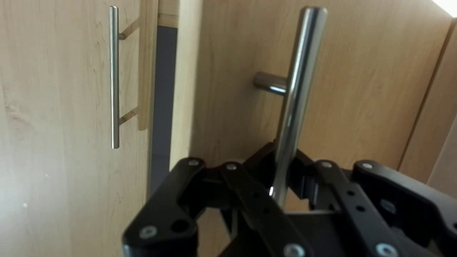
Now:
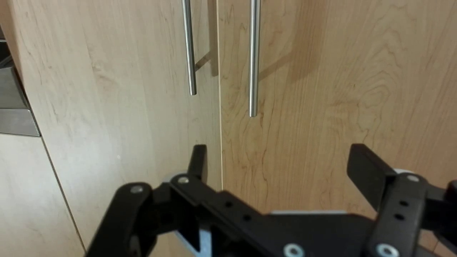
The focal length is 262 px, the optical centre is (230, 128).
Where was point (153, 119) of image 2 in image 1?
[71, 167]
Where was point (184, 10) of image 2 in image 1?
[112, 67]
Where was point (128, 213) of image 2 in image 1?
on the gripper
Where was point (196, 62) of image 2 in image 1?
[122, 115]
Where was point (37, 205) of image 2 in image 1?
out of view
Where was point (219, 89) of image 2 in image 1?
[145, 144]
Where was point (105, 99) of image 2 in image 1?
[16, 141]
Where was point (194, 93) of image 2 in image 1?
[116, 147]
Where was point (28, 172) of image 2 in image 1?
out of view
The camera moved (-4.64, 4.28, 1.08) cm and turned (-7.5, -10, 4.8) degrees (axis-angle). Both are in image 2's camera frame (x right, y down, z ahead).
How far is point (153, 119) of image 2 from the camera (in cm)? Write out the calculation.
Match in image 1: (71, 167)
Lens distortion: small
Without the rotation = (71, 167) rotated by (7.5, 10, -4.8) degrees = (132, 141)
Shift in y = 141 − 119 = 22 px
Pixels from centre = 141 − 128 = 13 px
Depth = (focal length × move down − pixels from centre × move ahead) ÷ shift = (262 × 4.28 − 13 × 1.08) ÷ 22 = (1121.36 − 14.04) ÷ 22 = 1107.32 ÷ 22 = 50.3 cm
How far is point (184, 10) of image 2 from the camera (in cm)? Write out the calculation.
Match in image 1: (112, 67)
Lens distortion: small
Without the rotation = (112, 67) rotated by (7.5, 10, -4.8) degrees = (154, 43)
Shift in y = 43 − 10 = 33 px
Pixels from centre = 43 − 128 = -85 px
Depth = (focal length × move down − pixels from centre × move ahead) ÷ shift = (262 × 4.28 − (-85) × 1.08) ÷ 33 = (1121.36 − (-91.8)) ÷ 33 = 1213.16 ÷ 33 = 36.8 cm
